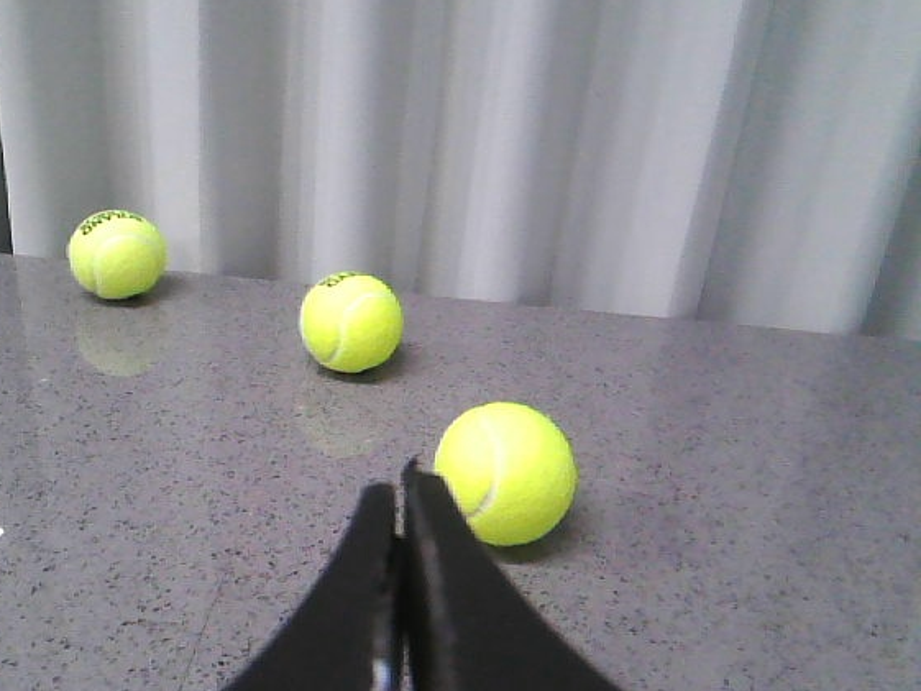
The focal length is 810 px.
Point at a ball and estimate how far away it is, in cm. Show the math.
Location: (506, 468)
Opposite edges: (472, 409), (548, 530)
Size in pixels = sqrt((548 - 472)^2 + (530 - 409)^2) = 143 px
Real size: about 6.5 cm
Depth = focal length * real size / size in pixels = 810 * 6.5 / 143 = 36.8 cm
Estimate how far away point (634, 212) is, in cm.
66.6
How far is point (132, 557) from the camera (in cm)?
36.4
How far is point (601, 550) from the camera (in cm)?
39.4
